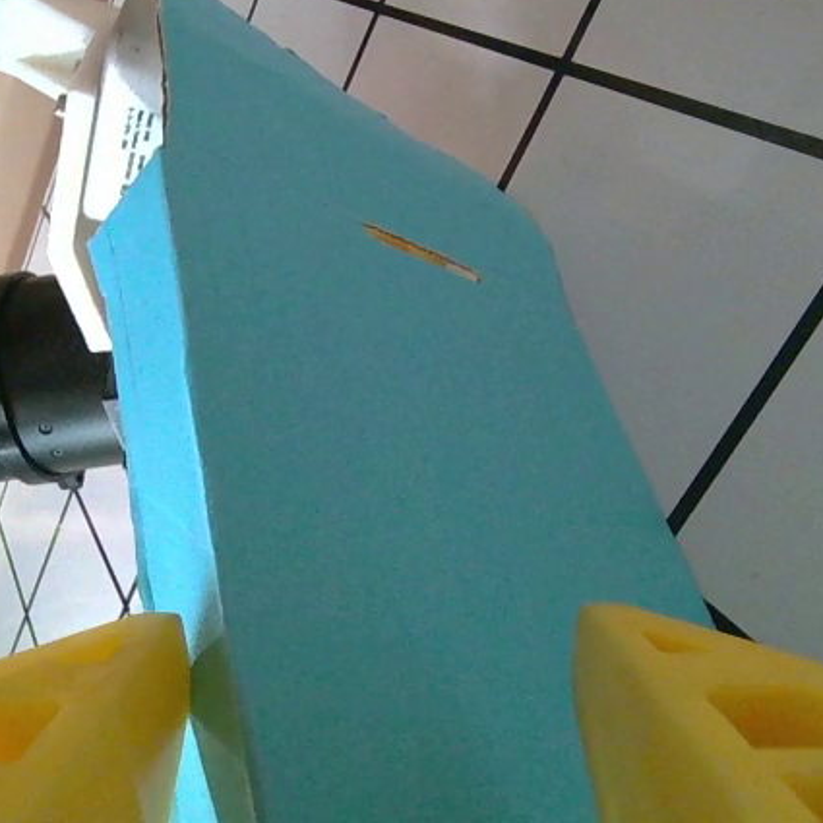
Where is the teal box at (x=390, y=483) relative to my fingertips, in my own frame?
Right 0.2 centimetres, up 0.0 centimetres, forward 3.4 centimetres
